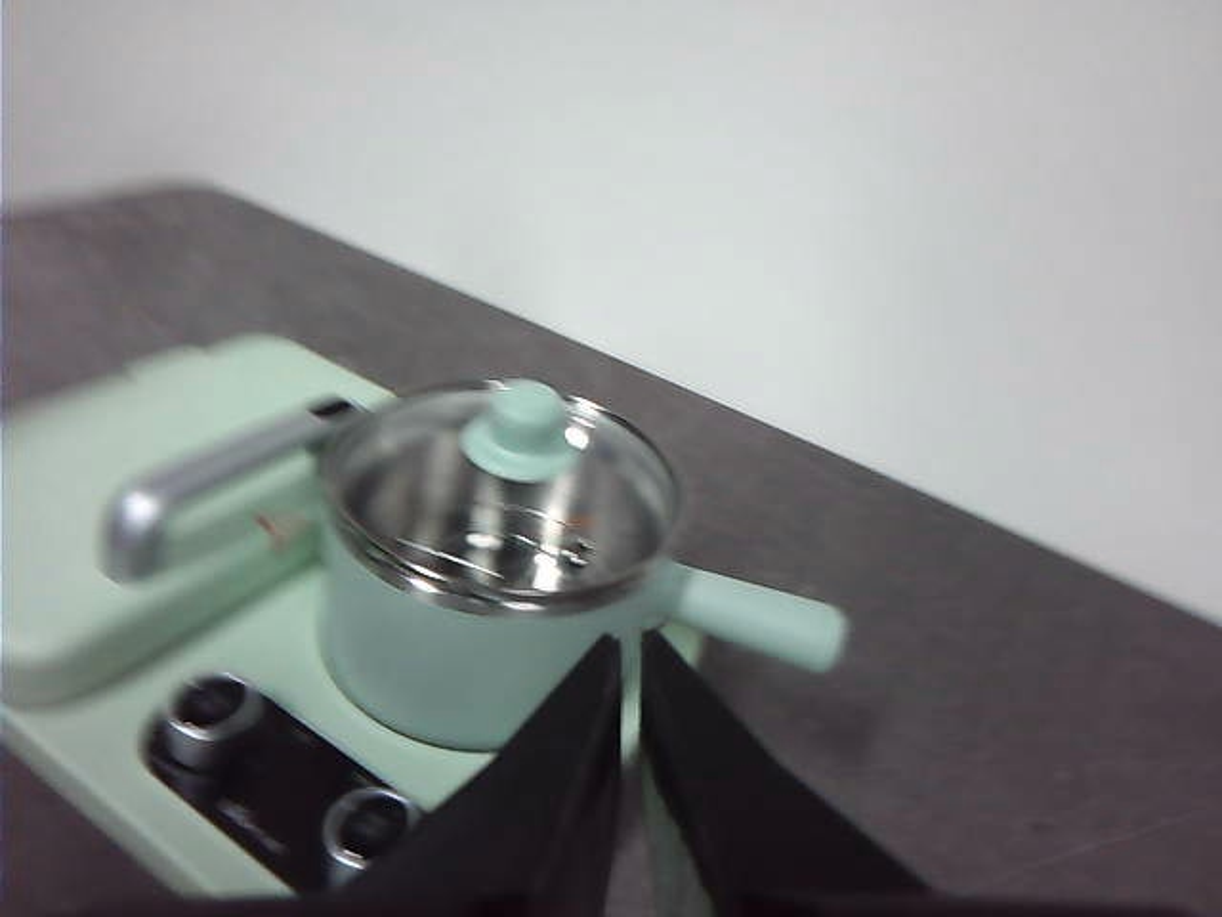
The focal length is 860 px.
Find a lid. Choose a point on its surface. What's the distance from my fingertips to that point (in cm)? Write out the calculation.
Where the fingertips would meet: pixel (633, 662), depth ~ 12.3 cm
Lid: pixel (499, 497), depth ~ 43.9 cm
Ahead = object depth - fingertip depth = 43.9 - 12.3 = 31.6 cm
Right of the fingertips ~ -6.6 cm
Down from the fingertips ~ -0.8 cm
Distance = sqrt(ahead**2 + right**2 + down**2) = sqrt(31.6**2 + (-6.6)**2 + (-0.8)**2) = 32.3 cm
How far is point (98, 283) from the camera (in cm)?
75.4
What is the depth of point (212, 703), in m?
0.337
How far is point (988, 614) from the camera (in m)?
0.611
